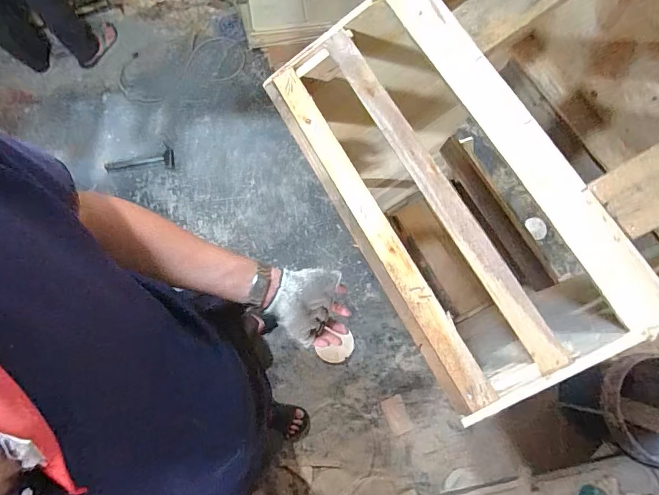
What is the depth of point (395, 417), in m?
1.298
